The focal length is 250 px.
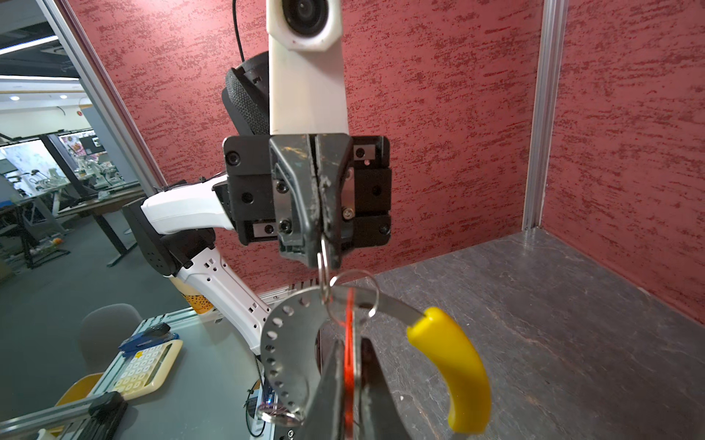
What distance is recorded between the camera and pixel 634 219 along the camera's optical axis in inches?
21.00

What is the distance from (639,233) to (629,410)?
0.347 m

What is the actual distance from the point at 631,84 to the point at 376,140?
2.121 feet

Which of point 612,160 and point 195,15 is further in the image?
point 612,160

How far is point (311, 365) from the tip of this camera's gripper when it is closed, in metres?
0.044

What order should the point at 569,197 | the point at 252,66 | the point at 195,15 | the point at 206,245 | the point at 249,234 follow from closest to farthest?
the point at 249,234, the point at 252,66, the point at 206,245, the point at 195,15, the point at 569,197

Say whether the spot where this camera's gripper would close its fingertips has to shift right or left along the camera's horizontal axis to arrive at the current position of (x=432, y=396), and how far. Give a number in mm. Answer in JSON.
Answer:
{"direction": "right", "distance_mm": 155}

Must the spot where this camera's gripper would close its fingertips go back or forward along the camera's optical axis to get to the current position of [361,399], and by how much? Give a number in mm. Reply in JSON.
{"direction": "back", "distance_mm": 27}

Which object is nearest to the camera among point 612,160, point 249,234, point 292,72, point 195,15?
point 292,72

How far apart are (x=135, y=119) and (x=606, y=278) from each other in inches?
44.92

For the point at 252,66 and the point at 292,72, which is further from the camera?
the point at 252,66

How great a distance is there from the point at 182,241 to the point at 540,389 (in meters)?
0.636

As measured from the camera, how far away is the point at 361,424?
6.2 cm

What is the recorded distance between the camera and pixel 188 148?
608 millimetres

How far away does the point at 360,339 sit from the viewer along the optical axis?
8.6 cm

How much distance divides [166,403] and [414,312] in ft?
2.382

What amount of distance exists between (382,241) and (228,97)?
0.183 meters

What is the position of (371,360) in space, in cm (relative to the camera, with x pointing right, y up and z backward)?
(0.7, -4.4, -7.9)

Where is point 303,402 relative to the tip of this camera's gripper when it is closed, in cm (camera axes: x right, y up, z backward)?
(-2.4, -5.0, -4.6)

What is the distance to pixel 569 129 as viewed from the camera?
62.7cm

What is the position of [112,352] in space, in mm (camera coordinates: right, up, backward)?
(-838, -463, -880)

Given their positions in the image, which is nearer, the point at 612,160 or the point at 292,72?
the point at 292,72

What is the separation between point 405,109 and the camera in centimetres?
63.4

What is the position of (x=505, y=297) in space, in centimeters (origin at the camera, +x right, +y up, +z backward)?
(37.4, -18.8, -58.7)

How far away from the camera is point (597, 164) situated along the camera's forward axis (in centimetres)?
58.0

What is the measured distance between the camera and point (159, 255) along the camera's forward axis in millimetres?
373

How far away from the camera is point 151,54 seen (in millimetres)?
526
